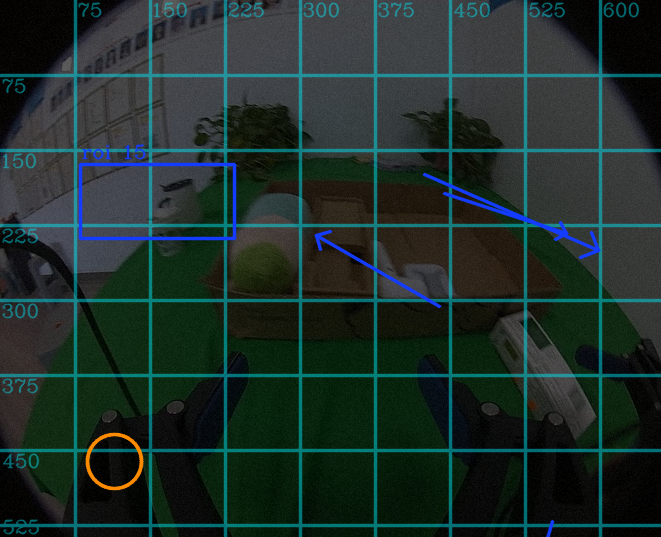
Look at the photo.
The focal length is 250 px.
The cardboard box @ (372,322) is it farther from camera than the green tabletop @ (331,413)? Yes
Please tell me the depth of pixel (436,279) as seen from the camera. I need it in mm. 324
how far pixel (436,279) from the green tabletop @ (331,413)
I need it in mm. 219
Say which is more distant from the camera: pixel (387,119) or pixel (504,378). pixel (387,119)
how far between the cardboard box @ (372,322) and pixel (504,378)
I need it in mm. 182
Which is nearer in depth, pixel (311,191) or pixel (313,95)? pixel (311,191)
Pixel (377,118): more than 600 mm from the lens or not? Yes
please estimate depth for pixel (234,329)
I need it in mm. 265
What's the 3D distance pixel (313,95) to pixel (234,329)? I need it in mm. 1161
